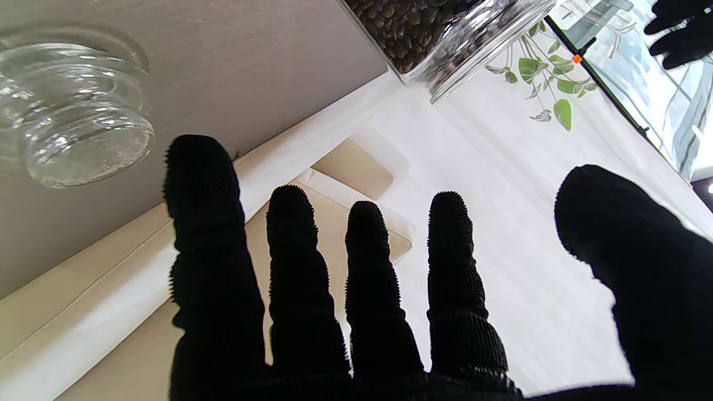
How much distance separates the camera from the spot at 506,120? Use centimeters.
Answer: Approximately 71.0cm
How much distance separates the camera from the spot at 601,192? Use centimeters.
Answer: Approximately 6.5cm
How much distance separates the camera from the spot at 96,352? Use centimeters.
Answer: Approximately 35.7cm
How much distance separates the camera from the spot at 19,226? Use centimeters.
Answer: Approximately 25.5cm
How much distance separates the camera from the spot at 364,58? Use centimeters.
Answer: Approximately 48.3cm
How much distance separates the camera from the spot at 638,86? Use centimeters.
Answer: Approximately 124.8cm
